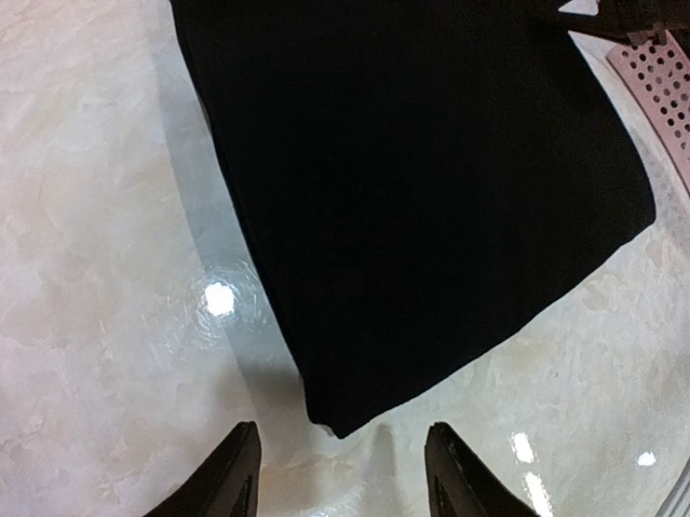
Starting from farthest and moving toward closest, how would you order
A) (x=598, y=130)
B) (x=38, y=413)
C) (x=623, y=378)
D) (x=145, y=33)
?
1. (x=598, y=130)
2. (x=623, y=378)
3. (x=145, y=33)
4. (x=38, y=413)

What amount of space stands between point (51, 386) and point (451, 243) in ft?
0.580

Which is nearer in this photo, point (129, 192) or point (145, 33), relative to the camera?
point (129, 192)

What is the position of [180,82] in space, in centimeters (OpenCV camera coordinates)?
(-7.8, -8.4, 14.9)

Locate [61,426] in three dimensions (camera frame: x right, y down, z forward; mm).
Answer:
(-107, 64, 100)

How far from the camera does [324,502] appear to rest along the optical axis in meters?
0.121

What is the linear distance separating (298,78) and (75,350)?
14.9 cm

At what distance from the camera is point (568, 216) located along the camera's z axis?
0.181 m

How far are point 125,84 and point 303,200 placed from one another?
10.7 centimetres

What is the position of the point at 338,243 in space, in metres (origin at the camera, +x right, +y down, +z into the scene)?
(-0.003, -0.006, 0.142)

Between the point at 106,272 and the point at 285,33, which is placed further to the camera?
the point at 285,33

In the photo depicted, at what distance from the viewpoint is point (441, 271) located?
153 millimetres

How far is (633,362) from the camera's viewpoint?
7.38 inches

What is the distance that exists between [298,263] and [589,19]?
242 millimetres

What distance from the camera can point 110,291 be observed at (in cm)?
11.9

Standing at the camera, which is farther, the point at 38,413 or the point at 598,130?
the point at 598,130

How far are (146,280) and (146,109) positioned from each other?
0.260 feet

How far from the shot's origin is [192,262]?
0.432 feet

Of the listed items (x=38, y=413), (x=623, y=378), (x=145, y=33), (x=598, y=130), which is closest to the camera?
(x=38, y=413)

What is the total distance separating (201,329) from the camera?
0.415 feet

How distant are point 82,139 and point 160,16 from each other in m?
0.087

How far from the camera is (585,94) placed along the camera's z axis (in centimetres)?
21.3

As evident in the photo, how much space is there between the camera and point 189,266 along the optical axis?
0.131m
